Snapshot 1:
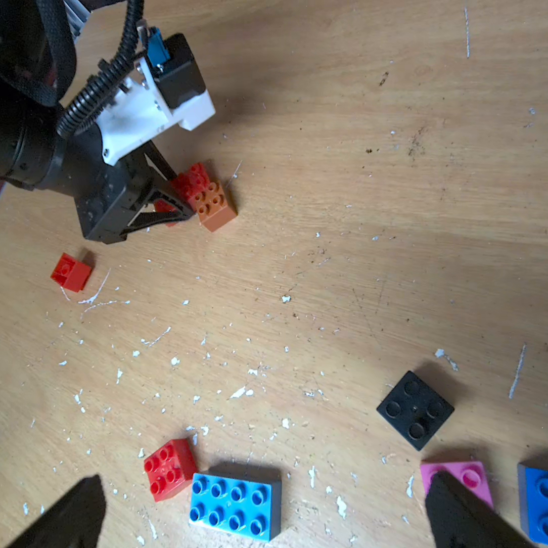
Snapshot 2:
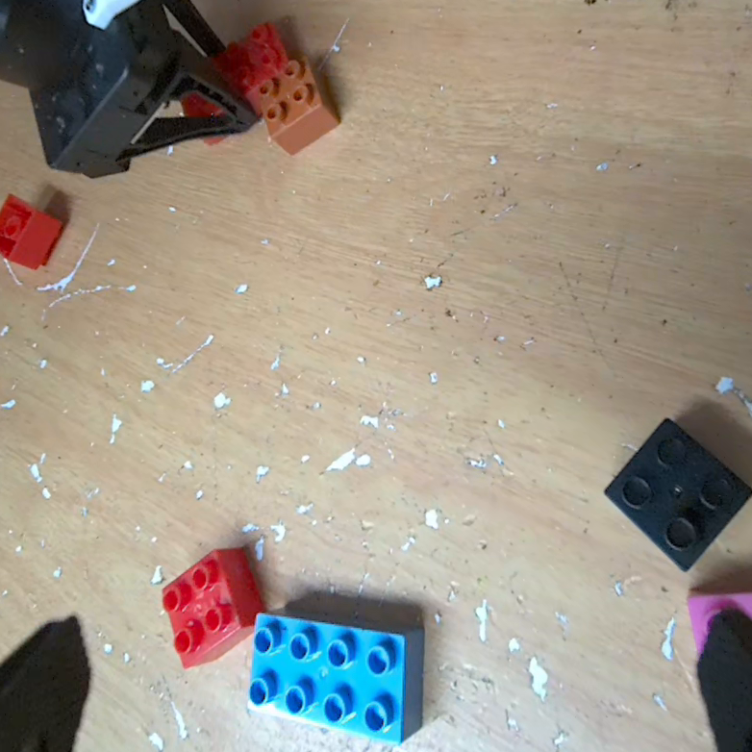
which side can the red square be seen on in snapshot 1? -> Left
